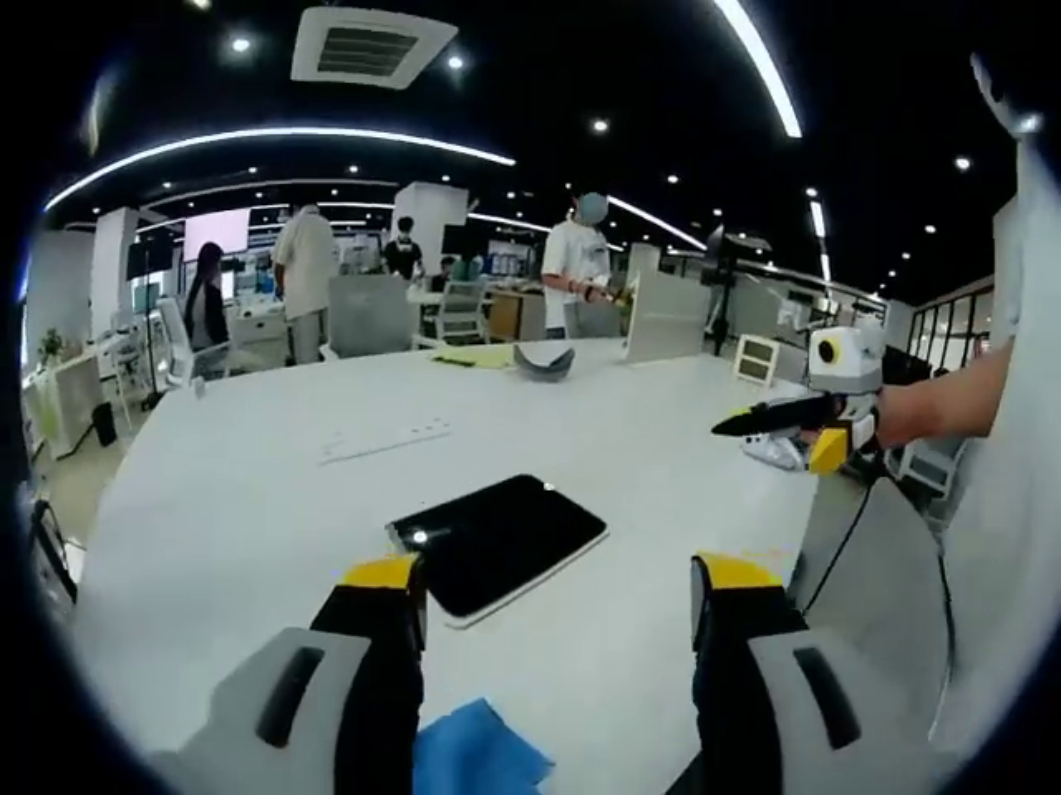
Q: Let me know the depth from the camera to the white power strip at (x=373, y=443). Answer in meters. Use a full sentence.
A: The depth of the white power strip at (x=373, y=443) is 0.541 meters.
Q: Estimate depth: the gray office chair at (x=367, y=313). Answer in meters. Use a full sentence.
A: The depth of the gray office chair at (x=367, y=313) is 1.532 meters.
